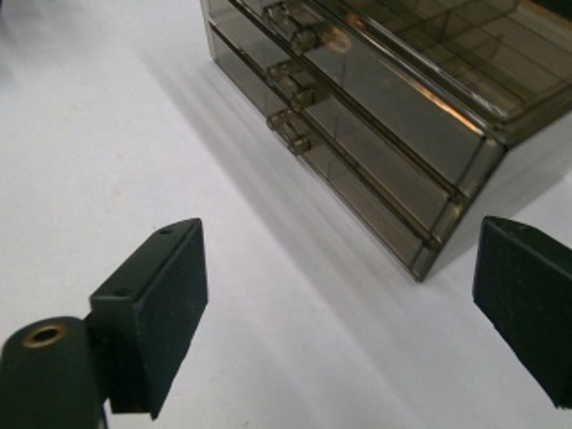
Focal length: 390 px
what is distance between the surface at (256,118) and the drawer handles at pixel (290,84)
A. 0.040 m
B. 0.108 m
C. 0.066 m
D. 0.024 m
C
Report the point-to-point distance between the surface at (308,401) and the surface at (31,124).
A. 0.156 m
B. 0.258 m
B
closer one? the drawer handles at pixel (290,84) / the surface at (31,124)
A. the surface at (31,124)
B. the drawer handles at pixel (290,84)
B
Need depth of the surface at (308,401) from the camera.
A. 0.095 m
B. 0.028 m
C. 0.051 m
D. 0.175 m
D
Report the depth value at the surface at (256,118).
A. 0.176 m
B. 0.071 m
C. 0.276 m
D. 0.112 m
C
Between the surface at (456,147) and the surface at (360,363), what's closest to the camera?
A. the surface at (360,363)
B. the surface at (456,147)
B
Tell which is farther away: the surface at (429,111) or the surface at (285,306).
A. the surface at (285,306)
B. the surface at (429,111)
A
Distance, the surface at (456,147) to the surface at (429,111)?
0.017 m
